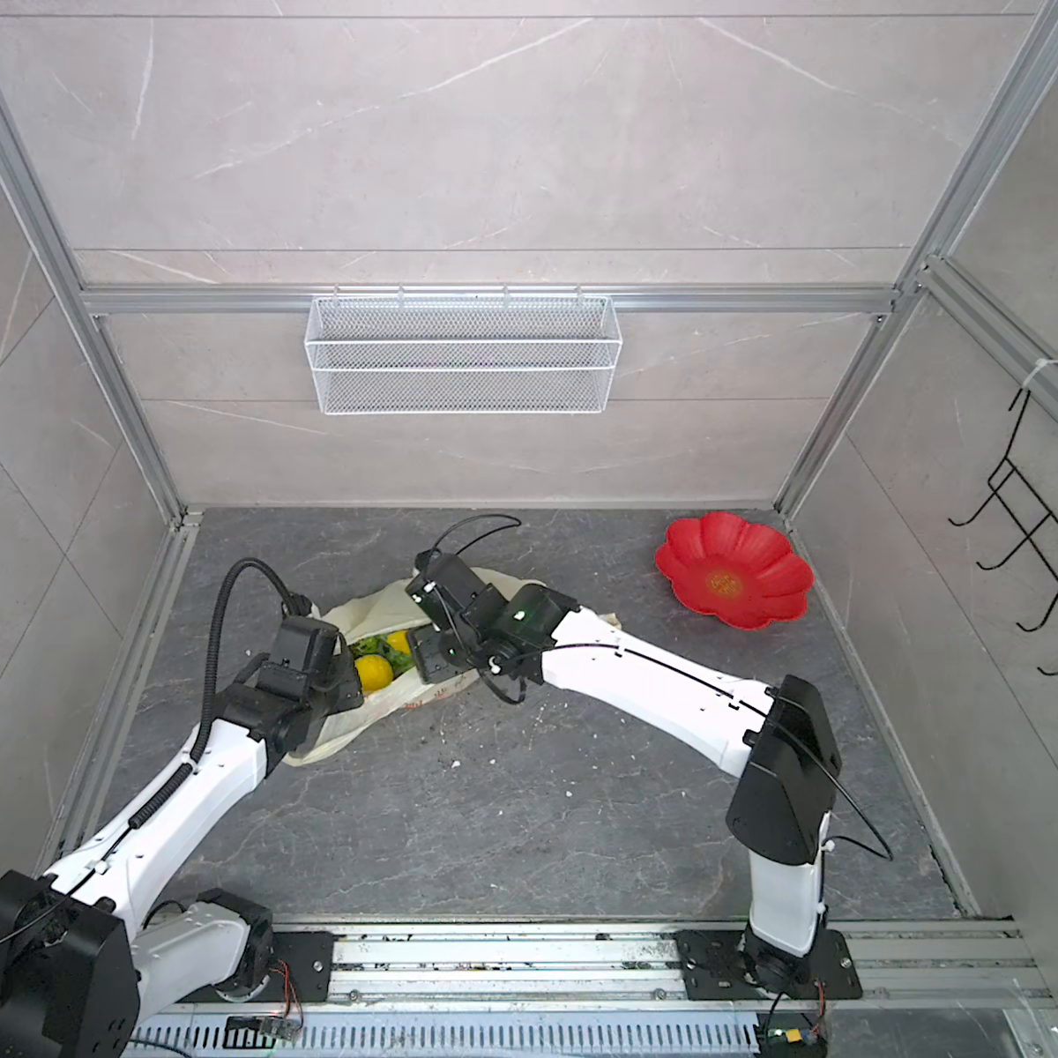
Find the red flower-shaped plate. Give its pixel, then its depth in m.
(727, 566), 1.145 m
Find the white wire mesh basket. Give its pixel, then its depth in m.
(360, 364), 0.955 m
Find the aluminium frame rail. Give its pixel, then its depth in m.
(2, 133), 0.766 m
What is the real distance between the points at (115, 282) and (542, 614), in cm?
80.4
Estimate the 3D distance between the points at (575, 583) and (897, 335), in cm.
61.3
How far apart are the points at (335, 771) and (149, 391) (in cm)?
70.1
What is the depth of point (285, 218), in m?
0.865
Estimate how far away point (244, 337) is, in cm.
99.2
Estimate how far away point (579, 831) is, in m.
0.853
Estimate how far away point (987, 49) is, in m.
0.733
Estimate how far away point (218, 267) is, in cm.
91.4
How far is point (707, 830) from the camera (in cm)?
85.5
